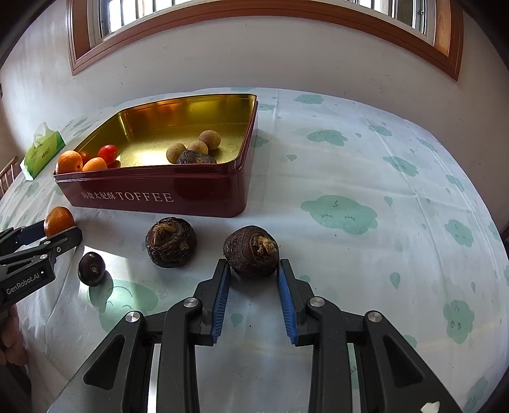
Given a maximum jaw aperture of 2 cm, is the dark wrinkled fruit at (250, 250) too wide to be grasped between the jaws? Return a boolean. -> True
On screen, must the tomato at (108, 152) move down or up to reach the dark wrinkled fruit at (250, 250)? -> Down
Quick one: in the image, is the dark purple round fruit at (91, 267) right of the dark wrinkled fruit at (250, 250) or left of it? -> Left
From the camera's viewpoint, does the dark purple round fruit at (91, 267) sit closer or farther than the tomato at (108, 152)? -> Closer
When the tomato at (108, 152) is moved over to the dark wrinkled fruit at (250, 250), does it end up farther from the camera or closer to it? -> Closer
Tell me whether the dark wrinkled fruit at (250, 250) is left or right of the tomato at (108, 152) in the image. -> Right
With respect to the image's vertical axis, is the tomato at (108, 152) displaced down or up from the dark purple round fruit at (91, 267)? -> Up
